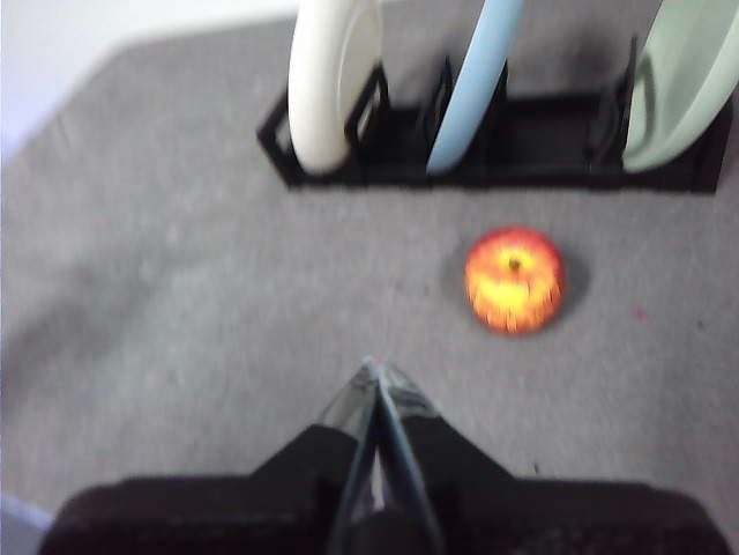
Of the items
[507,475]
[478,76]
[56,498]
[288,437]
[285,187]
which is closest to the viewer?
[507,475]

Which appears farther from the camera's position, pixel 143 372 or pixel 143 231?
pixel 143 231

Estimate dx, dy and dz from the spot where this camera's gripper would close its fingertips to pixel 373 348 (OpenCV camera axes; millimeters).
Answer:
(-4, 33, 284)

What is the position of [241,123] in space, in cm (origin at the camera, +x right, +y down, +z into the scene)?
(-17.8, -19.9, 67.9)

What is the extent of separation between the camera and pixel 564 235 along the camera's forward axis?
0.427 metres

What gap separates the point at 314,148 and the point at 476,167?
14.5cm

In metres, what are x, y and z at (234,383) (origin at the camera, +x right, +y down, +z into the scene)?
(-0.121, 0.090, 0.438)

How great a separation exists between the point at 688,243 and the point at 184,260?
465 millimetres

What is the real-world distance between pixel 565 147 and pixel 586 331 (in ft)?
0.615

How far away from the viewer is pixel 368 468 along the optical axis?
0.111 metres

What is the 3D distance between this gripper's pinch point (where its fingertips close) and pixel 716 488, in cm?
26.9

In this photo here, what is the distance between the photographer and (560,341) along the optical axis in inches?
14.76

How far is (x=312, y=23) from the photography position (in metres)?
0.391

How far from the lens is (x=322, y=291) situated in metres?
0.467

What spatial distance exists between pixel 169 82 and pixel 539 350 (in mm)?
715

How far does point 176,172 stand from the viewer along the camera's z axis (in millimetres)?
656

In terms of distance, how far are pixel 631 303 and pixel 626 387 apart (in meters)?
0.065

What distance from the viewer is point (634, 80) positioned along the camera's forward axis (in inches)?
17.93

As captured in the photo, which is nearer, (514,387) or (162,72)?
(514,387)

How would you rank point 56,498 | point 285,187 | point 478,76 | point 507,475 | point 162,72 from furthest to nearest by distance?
1. point 162,72
2. point 285,187
3. point 56,498
4. point 478,76
5. point 507,475

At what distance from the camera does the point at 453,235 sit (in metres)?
0.462

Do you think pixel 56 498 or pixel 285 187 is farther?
pixel 285 187

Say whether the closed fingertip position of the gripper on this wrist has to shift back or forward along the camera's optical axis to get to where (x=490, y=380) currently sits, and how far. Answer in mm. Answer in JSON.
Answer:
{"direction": "forward", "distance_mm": 240}

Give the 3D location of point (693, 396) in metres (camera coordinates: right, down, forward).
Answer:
(0.197, 0.075, 0.328)

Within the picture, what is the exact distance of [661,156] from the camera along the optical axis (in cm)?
37.8

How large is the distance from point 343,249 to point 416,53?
30.8 cm

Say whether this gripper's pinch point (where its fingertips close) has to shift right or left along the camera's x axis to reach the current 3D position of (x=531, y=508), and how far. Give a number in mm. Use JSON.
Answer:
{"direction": "right", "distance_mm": 16}
